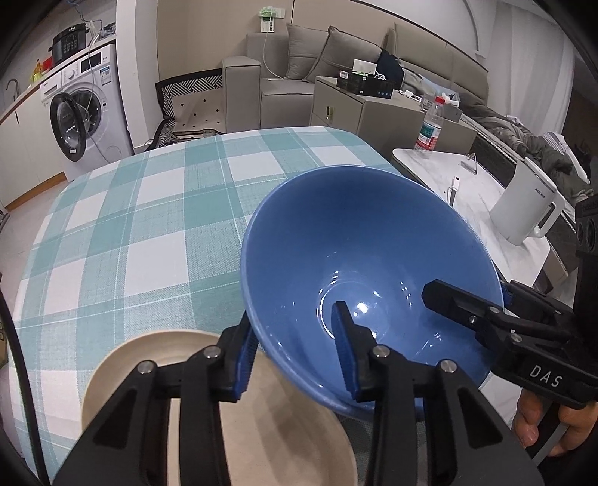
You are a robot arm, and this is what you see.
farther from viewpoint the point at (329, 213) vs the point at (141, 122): the point at (141, 122)
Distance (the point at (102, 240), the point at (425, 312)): 367 mm
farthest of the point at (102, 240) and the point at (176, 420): the point at (102, 240)
